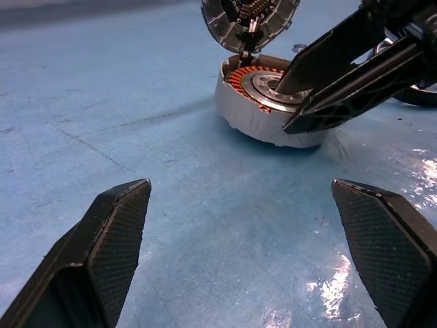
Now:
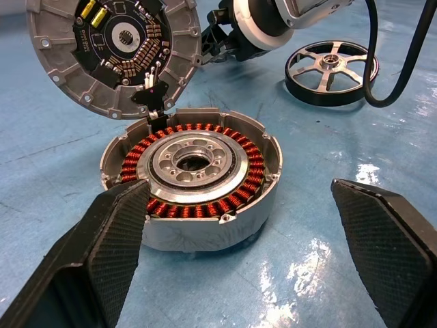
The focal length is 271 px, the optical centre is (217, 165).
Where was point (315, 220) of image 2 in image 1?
hidden
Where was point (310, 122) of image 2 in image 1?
[391, 119]
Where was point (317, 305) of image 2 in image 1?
hidden
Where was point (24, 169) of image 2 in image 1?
[129, 136]
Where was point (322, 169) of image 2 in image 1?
[406, 165]
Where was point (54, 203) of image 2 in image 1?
[157, 167]
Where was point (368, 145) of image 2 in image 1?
out of view
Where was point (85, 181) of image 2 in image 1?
[182, 151]
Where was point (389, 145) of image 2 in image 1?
out of view
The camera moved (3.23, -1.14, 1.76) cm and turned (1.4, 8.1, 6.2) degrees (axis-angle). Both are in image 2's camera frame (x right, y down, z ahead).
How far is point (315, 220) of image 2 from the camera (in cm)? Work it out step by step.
Match in image 1: hidden, so can't triangulate
Depth by eye ~ 15.7 cm
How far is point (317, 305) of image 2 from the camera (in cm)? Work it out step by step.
Match in image 1: hidden, so can't triangulate
Depth by eye ~ 12.1 cm
